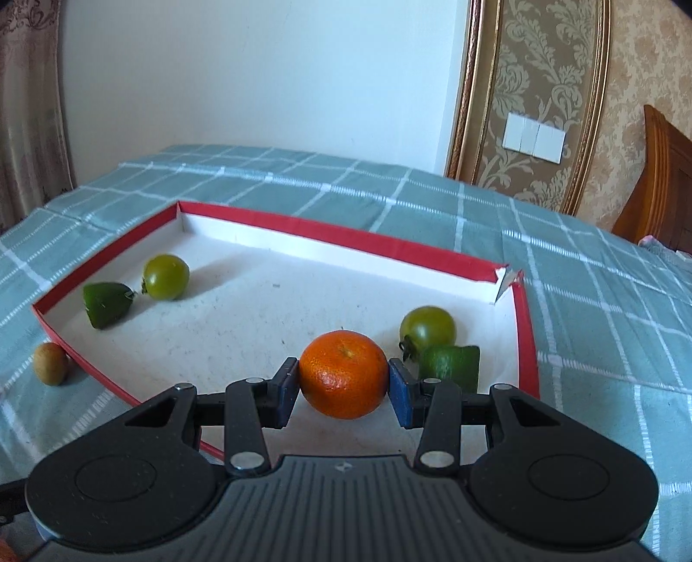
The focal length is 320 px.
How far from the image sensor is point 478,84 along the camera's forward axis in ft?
1.827

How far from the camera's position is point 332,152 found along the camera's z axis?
0.777 m

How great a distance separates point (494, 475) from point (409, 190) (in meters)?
0.429

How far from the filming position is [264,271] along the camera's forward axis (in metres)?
0.252

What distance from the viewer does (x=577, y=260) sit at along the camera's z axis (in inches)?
12.92

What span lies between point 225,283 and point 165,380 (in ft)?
0.310

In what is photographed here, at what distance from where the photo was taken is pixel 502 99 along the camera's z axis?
576mm

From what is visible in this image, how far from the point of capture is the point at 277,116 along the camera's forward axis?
0.727 m

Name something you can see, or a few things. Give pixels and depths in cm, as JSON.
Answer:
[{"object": "red tray", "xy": [337, 231], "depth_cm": 25.6}, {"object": "tangerine", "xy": [344, 374], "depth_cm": 11.9}, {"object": "green tomato", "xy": [428, 326], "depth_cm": 17.8}]

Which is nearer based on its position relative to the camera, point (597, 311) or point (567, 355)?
point (567, 355)

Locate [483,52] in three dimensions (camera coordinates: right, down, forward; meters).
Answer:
(0.304, -0.511, 0.510)

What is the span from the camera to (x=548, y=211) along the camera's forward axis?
447mm

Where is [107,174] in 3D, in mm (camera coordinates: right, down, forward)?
(-457, -220, 474)

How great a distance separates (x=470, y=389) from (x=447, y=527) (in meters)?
0.115

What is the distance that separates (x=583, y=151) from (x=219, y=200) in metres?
0.851

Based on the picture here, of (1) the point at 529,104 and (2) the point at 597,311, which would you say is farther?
(1) the point at 529,104

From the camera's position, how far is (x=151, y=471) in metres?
0.046

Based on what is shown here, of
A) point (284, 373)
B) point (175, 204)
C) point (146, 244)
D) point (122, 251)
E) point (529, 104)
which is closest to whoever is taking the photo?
point (284, 373)
